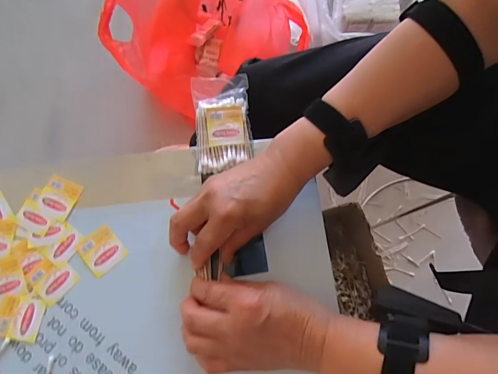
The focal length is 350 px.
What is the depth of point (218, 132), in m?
0.379
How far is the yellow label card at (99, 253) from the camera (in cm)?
36.3
